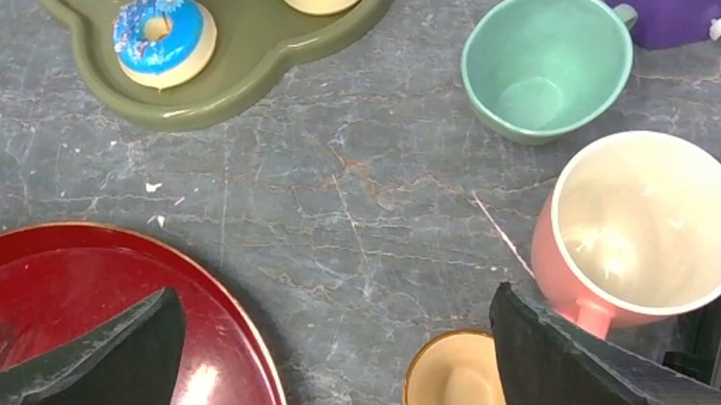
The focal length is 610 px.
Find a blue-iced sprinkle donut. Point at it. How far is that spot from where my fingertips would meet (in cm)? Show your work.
Where the fingertips would meet: at (336, 302), depth ≈ 15.0 cm
Blue-iced sprinkle donut: at (149, 55), depth ≈ 39.5 cm
Ahead = object depth - fingertip depth = 39.5 - 15.0 = 24.5 cm
Right of the fingertips ≈ -12.4 cm
Down from the fingertips ≈ -13.3 cm
Total distance = sqrt(ahead^2 + right^2 + down^2) = sqrt(24.5^2 + (-12.4)^2 + (-13.3)^2) = 30.5 cm
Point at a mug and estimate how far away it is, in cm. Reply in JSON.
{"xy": [641, 238], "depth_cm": 32.8}
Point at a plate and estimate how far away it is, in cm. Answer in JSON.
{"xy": [49, 277], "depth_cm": 39.1}
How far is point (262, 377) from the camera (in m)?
0.354
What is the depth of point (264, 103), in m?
0.414
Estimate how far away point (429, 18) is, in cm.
41.8
